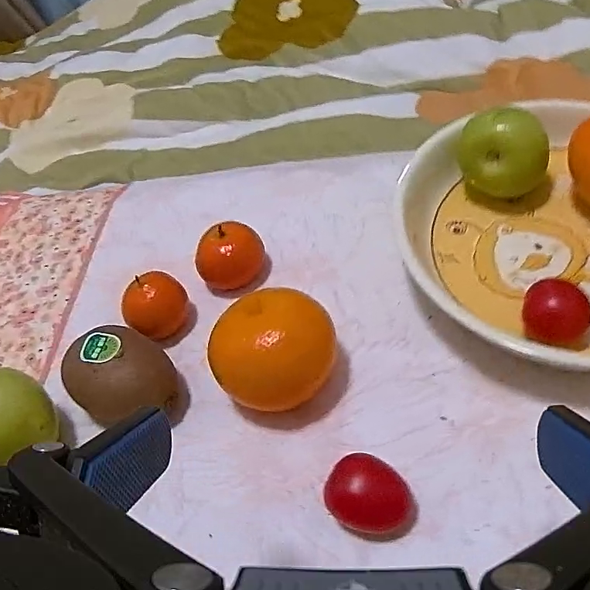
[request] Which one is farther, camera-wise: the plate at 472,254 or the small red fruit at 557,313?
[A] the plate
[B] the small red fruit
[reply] [A]
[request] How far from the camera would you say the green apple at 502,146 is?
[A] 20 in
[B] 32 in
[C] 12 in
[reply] [C]
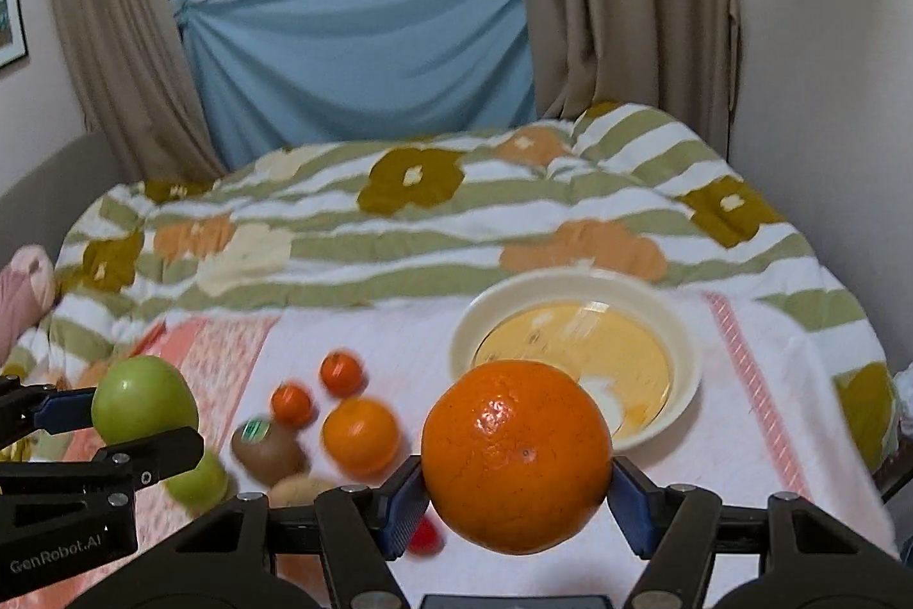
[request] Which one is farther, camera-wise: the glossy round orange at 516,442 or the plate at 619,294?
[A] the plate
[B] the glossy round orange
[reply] [A]
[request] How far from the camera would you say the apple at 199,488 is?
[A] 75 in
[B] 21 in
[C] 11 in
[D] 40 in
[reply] [C]
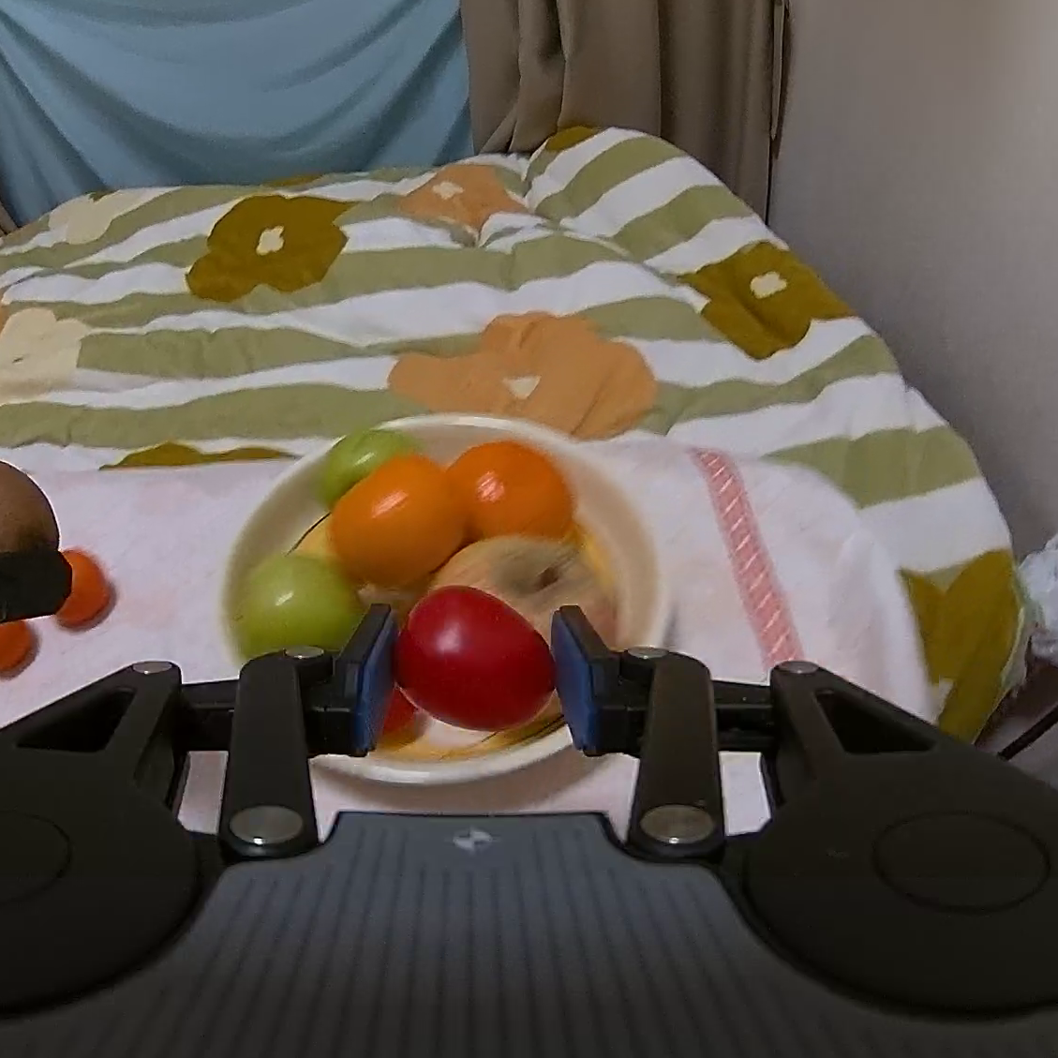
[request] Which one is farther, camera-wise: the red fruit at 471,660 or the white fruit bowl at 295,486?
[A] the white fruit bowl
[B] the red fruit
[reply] [A]
